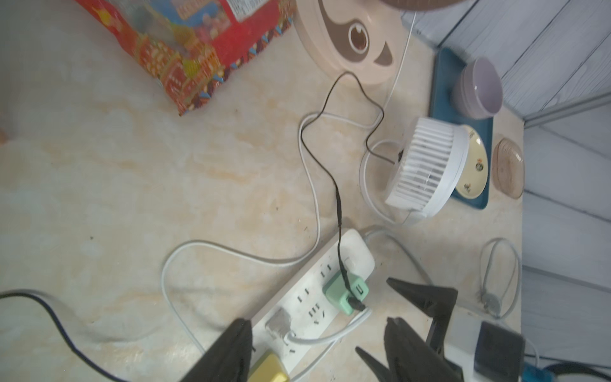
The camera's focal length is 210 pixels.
Operator: What's the sideways direction that gets the gripper in line with the green adapter @ (336, 292)?
Robot: right
Operator: do the fingertips overshoot the green adapter @ (336, 292) when the gripper goes 9 cm forward?
Robot: no
Operator: Is it at most 41 cm in a straight line from the gripper's fingertips to the white power strip @ (302, 299)?
Robot: yes
